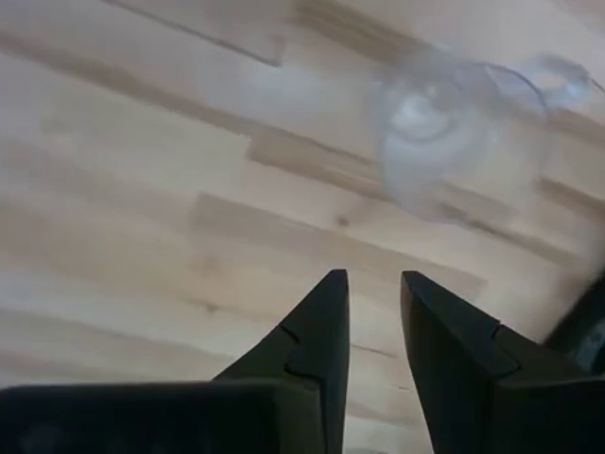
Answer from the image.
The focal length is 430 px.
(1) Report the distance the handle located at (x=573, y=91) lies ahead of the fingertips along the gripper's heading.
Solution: About 6.7 inches along the axis.
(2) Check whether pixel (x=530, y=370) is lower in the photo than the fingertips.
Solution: Yes.
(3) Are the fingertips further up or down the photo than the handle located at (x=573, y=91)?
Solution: In the photo, the fingertips appear further down.
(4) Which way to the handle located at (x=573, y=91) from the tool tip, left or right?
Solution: Right, no doubt.
